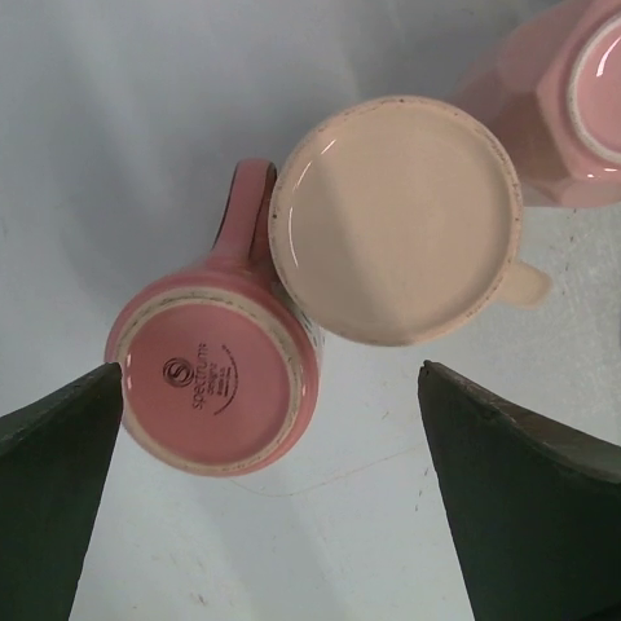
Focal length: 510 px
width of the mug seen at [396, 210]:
0.073 m
